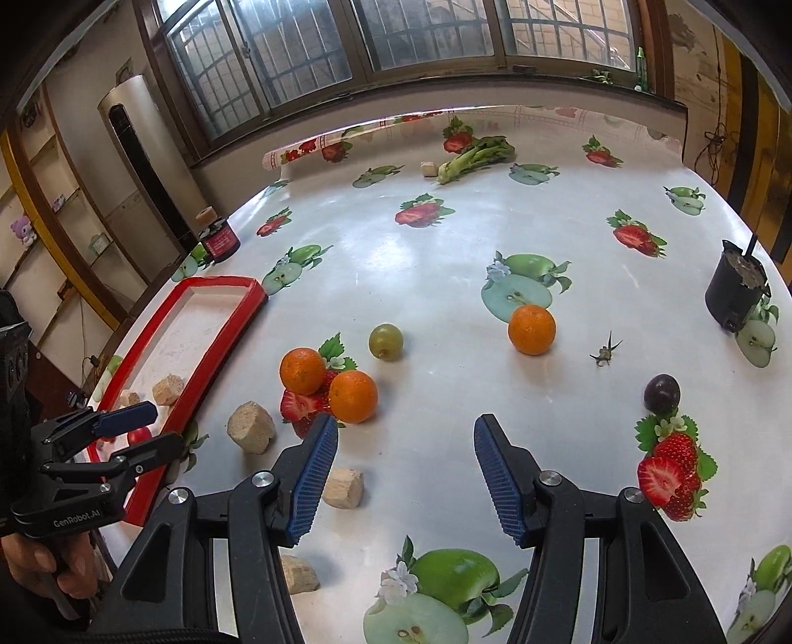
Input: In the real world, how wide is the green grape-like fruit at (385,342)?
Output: 2.6 centimetres
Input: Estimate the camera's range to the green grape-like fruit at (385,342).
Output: 21.5 centimetres
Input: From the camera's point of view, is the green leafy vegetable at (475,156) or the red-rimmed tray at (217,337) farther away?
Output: The green leafy vegetable
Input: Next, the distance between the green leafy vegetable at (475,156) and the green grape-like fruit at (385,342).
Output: 35.7 centimetres
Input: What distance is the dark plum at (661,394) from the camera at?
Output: 14.0 centimetres
